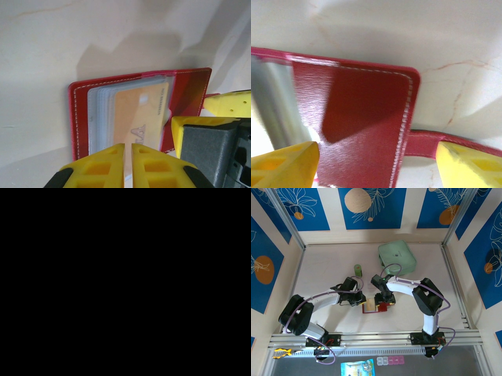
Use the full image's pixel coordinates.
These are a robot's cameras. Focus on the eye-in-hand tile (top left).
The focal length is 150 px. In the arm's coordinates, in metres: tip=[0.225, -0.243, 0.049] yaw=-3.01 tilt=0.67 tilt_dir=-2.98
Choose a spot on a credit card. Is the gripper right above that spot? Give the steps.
Credit card: at (137, 113)
Going straight down, the gripper lands at: (108, 132)
Gap right in the image: about 0.026 m
Gap up in the image: about 0.007 m
Image right, in the arm's axes = (cos(yaw), sin(yaw)) = (cos(-3.01), sin(-3.01)) = (-0.991, -0.131)
Image up, in the arm's axes = (-sin(yaw), cos(yaw)) = (0.131, -0.991)
Move = gap right * image right + gap up * image up = 0.026 * (-0.991, -0.131) + 0.007 * (0.131, -0.991) = (-0.025, -0.010) m
Target = tip + move = (0.225, -0.243) + (-0.025, -0.010) = (0.200, -0.253) m
Distance to move = sqrt((-0.025)^2 + (-0.010)^2) = 0.027 m
Lined up (within 0.02 m)? 0.027 >= 0.02, so no
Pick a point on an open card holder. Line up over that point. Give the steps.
Open card holder: at (188, 90)
Going straight down, the gripper lands at: (108, 132)
Gap right in the image: about 0.104 m
Gap up in the image: about 0.003 m
Image right, in the arm's axes = (cos(yaw), sin(yaw)) = (cos(-3.01), sin(-3.01)) = (-0.991, -0.131)
Image up, in the arm's axes = (-sin(yaw), cos(yaw)) = (0.131, -0.991)
Move = gap right * image right + gap up * image up = 0.104 * (-0.991, -0.131) + 0.003 * (0.131, -0.991) = (-0.103, -0.017) m
Target = tip + move = (0.225, -0.243) + (-0.103, -0.017) = (0.122, -0.260) m
Distance to move = sqrt((-0.103)^2 + (-0.017)^2) = 0.104 m
Already lined up (within 0.02 m)? 0.104 >= 0.02, so no
